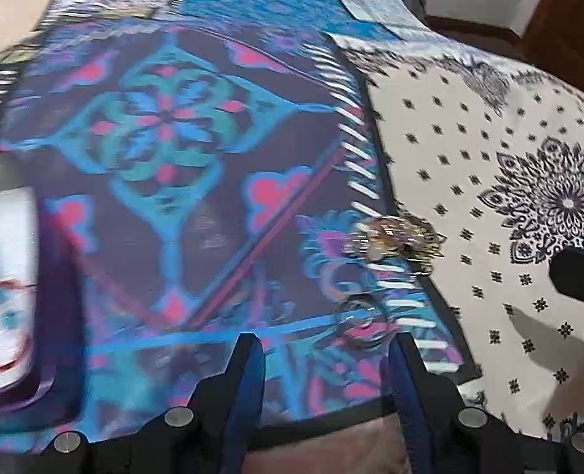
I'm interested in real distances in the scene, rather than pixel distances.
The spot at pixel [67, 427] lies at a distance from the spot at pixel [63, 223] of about eight centimetres.
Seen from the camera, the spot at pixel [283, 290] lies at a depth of fifteen centimetres.
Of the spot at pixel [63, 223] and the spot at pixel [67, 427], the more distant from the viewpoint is the spot at pixel [63, 223].
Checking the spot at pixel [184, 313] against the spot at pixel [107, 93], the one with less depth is the spot at pixel [184, 313].
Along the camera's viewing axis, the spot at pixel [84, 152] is sixteen centimetres out.
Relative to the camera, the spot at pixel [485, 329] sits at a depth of fifteen centimetres.
